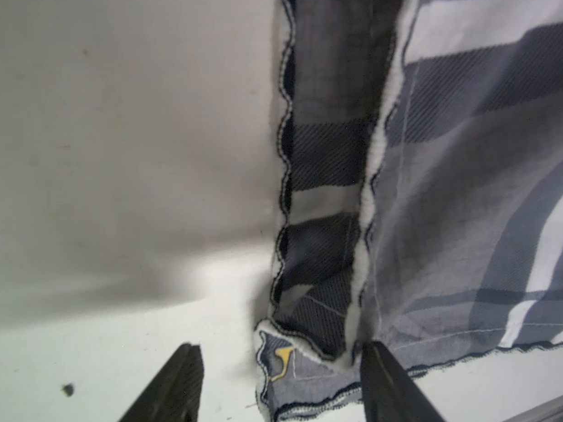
[request] How far in front of the end effector tip, along its axis, is the fabric @ (503, 74)?
[reply] 3.2 cm
[request] Do the fingers need to come up or go down in the wrist cam's view to aim at the fabric @ (503, 74)?
[reply] Up
[request] Relative to the gripper, how far over to the left or right is the fabric @ (503, 74)?
[reply] 6.4 cm to the right
